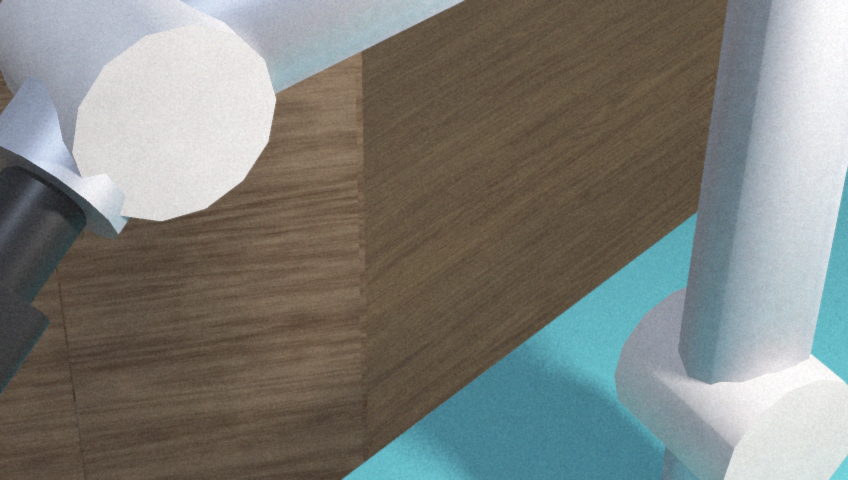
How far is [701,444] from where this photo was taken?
1.038 meters

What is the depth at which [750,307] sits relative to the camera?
1000 mm

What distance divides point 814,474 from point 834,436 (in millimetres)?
28

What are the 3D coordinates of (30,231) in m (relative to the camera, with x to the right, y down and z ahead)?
(-0.180, -0.004, 0.817)

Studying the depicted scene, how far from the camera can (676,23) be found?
10.631 ft

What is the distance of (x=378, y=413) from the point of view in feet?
7.675

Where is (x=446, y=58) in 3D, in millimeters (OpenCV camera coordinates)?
(39, -318, 3128)

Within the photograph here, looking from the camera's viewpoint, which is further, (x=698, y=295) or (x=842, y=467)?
(x=842, y=467)

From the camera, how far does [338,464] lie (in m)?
2.163

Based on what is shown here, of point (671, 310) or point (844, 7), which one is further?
point (671, 310)

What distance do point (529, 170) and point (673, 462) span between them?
175.2cm

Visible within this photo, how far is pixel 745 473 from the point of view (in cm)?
103.2

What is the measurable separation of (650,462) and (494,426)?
4.54 inches

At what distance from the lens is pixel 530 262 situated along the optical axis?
262.2 centimetres

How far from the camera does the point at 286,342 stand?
2040 millimetres

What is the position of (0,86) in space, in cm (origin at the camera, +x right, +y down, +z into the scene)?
(-42.1, -15.3, 177.6)

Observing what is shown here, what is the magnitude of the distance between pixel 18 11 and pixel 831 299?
784mm

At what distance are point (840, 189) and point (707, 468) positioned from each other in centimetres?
18.2

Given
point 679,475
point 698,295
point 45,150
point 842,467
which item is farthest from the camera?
point 842,467

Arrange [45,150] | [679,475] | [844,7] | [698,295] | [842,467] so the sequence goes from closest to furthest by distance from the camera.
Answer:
[45,150]
[844,7]
[698,295]
[679,475]
[842,467]

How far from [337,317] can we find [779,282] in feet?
3.576

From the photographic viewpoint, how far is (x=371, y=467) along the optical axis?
125.6cm

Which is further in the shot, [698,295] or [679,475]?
[679,475]
